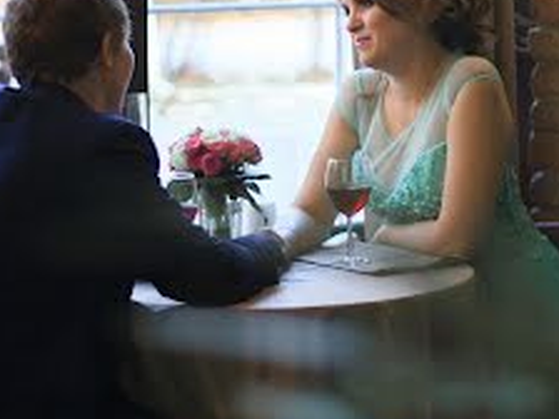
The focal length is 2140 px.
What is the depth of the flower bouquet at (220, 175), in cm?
414.8
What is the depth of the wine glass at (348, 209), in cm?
400.0
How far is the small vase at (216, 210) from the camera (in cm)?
418.4
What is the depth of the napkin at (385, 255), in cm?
414.5
